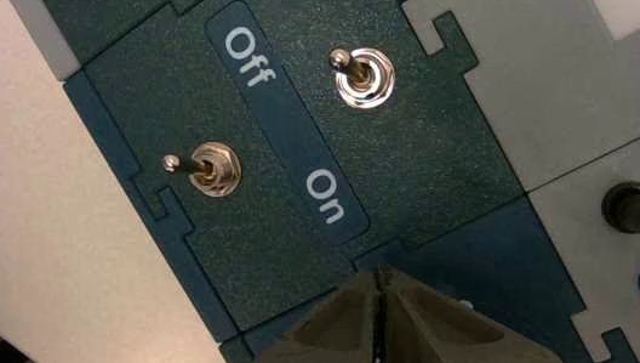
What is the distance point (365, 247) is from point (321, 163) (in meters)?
0.03

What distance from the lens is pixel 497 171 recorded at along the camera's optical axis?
0.14 m

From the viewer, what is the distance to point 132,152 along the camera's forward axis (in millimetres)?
167

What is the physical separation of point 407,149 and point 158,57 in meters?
0.08

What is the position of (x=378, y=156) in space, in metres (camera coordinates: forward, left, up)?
(0.147, -0.017, 0.007)

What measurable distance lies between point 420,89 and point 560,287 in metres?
0.07

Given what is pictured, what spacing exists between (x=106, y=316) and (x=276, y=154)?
0.19 m

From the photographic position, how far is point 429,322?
0.316ft

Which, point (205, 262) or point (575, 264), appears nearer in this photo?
point (575, 264)

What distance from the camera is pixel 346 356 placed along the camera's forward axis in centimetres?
8.3

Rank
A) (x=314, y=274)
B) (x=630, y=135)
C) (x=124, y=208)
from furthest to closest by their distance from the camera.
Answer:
1. (x=124, y=208)
2. (x=314, y=274)
3. (x=630, y=135)

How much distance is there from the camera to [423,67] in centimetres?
14.0

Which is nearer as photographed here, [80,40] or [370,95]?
[370,95]

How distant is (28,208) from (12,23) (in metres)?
0.10

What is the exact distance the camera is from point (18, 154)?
0.924 ft

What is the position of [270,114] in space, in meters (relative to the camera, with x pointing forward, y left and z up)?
(0.153, 0.014, 0.019)

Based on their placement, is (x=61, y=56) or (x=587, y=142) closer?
(x=587, y=142)

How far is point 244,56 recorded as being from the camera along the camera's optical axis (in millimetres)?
152

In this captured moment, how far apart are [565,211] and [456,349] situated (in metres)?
0.07

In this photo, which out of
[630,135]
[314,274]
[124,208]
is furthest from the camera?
[124,208]

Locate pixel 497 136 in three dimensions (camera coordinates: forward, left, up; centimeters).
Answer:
(13.8, -4.8, 1.2)

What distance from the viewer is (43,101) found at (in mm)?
272

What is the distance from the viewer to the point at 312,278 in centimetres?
15.8
